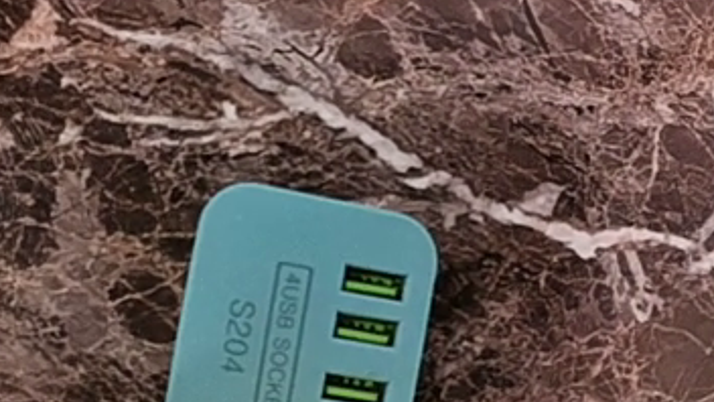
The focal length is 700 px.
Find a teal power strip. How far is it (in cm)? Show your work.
Location: (309, 291)
Opposite edges: (184, 296), (422, 339)
Size in the image = sqrt((422 - 184)^2 + (339 - 296)^2) = 242 px
Actual size: about 4.8 cm
Depth = focal length * actual size / size in the image = 700 * 4.8 / 242 = 13.9 cm
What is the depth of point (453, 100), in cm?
17.7
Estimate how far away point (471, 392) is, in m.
0.17
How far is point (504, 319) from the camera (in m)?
0.17
